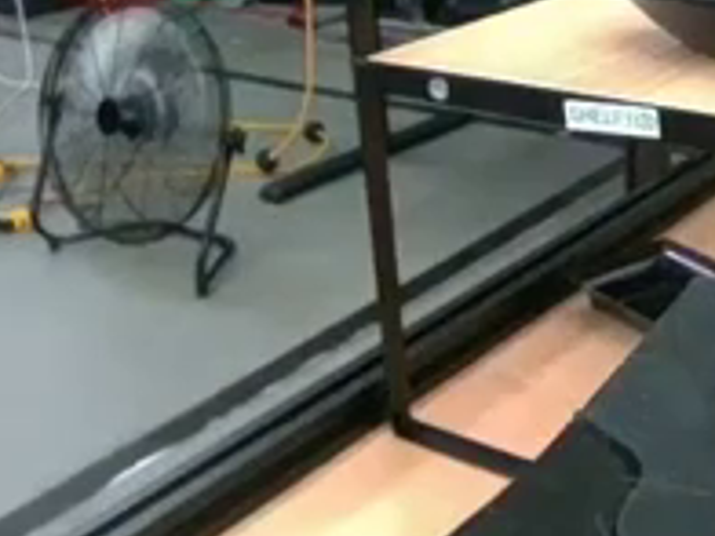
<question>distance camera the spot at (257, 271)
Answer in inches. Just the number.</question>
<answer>112.4</answer>
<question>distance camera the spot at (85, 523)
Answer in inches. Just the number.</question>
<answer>16.2</answer>
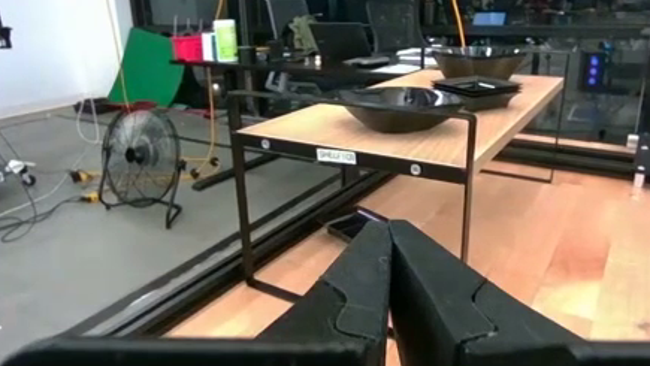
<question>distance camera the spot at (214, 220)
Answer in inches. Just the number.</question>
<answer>106.7</answer>
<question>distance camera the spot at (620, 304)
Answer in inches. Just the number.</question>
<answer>15.7</answer>
